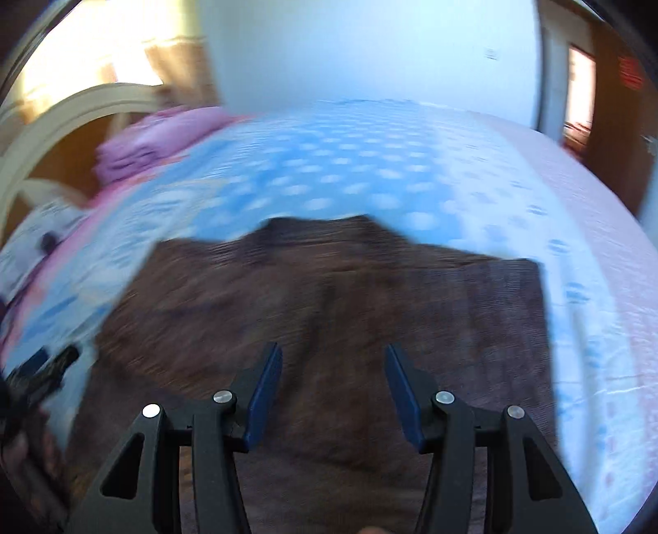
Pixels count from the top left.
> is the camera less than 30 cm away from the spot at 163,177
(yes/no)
no
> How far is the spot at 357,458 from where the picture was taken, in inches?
approx. 4.5 in
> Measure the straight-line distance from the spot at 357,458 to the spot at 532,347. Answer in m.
approx. 0.142 m
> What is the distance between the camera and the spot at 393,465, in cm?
approx. 11.0 cm
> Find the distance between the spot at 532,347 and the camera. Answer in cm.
approx. 13.7 cm
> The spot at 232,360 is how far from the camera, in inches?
approx. 6.7 in
